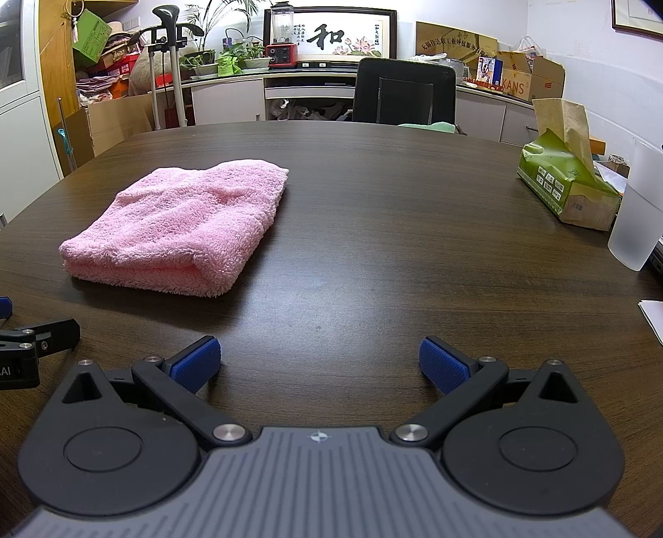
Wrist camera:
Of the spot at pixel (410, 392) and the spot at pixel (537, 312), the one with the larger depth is the spot at pixel (537, 312).
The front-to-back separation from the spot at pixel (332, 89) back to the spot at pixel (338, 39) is 8.3 inches.
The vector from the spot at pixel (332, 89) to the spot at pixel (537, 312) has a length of 58.8 inches.
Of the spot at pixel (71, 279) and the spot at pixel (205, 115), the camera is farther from the spot at pixel (205, 115).
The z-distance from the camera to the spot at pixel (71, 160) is 37.4 inches.
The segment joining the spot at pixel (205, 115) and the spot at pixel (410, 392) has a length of 66.7 inches.
